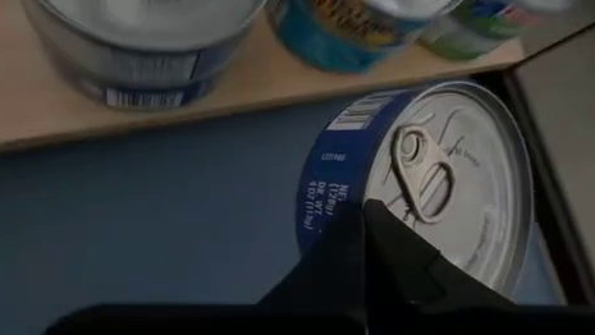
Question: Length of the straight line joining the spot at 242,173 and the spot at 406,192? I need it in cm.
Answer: Close to 12.9 centimeters.

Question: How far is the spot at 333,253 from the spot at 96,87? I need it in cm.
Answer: Around 12.8 centimeters.

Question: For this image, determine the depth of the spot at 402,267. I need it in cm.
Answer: I'd estimate 7.0 centimeters.

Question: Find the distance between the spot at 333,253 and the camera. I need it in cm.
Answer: Estimated at 7.5 centimeters.

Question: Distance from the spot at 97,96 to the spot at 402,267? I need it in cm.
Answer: About 14.6 centimeters apart.

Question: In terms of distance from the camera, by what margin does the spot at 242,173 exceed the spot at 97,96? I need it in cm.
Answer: Around 6.5 centimeters, I think.

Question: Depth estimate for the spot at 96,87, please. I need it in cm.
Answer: Maybe 16.1 centimeters.

